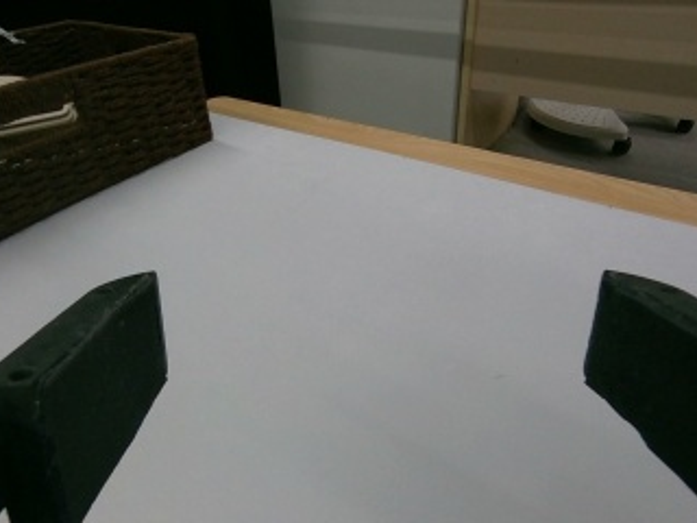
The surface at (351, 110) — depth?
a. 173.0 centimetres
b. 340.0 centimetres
a

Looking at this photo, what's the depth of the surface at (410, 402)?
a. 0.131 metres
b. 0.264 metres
b

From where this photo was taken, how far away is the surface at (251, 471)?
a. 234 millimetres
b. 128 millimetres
a

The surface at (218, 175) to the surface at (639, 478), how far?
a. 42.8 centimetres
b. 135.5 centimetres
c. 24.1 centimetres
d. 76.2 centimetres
a

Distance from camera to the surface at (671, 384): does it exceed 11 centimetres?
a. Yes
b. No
b

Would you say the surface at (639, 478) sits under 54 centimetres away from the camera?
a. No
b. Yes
b

